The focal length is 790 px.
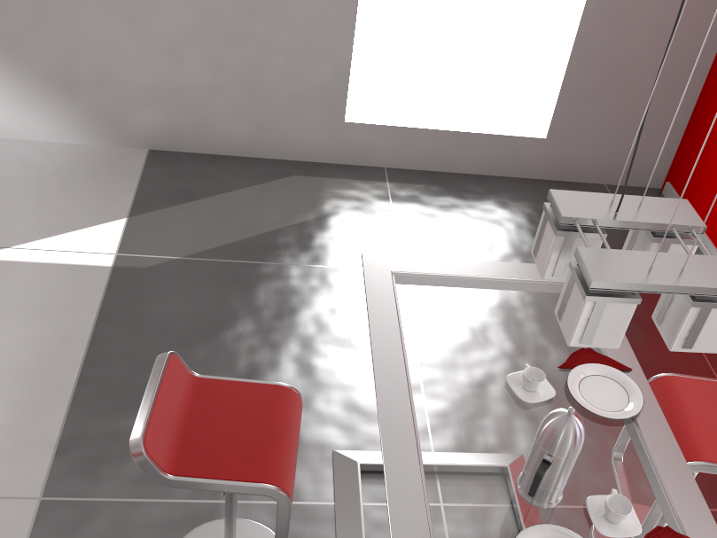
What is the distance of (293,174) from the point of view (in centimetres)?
490

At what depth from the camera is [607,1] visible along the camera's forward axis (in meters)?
4.52

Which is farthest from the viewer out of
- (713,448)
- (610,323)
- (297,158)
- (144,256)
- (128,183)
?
(297,158)

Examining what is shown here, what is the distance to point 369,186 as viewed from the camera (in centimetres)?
489

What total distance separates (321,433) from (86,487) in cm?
92

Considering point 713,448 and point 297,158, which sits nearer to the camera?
point 713,448

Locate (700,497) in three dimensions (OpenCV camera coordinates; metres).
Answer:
(0.85, 0.57, 1.93)

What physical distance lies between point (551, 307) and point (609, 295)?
43.9 inches

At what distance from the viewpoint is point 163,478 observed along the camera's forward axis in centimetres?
210

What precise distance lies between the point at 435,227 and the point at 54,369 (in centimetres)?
224

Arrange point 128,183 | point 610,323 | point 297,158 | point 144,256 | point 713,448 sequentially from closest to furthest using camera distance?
point 610,323, point 713,448, point 144,256, point 128,183, point 297,158

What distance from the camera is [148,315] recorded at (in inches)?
146

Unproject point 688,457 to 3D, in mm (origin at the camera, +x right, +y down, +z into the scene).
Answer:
(1017, 582, 2395)

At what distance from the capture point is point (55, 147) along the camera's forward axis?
190 inches

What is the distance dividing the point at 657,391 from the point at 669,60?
9.32 feet

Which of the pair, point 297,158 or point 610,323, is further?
point 297,158

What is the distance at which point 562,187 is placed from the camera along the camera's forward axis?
517cm

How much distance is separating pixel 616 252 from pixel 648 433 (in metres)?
0.86

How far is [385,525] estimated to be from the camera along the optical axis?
9.62ft

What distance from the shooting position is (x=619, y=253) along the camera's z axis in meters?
1.42

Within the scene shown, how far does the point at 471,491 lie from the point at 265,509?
50.7 inches

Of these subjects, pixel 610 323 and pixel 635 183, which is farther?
pixel 635 183

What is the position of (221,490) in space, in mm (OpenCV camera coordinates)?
(-372, 601, 2130)
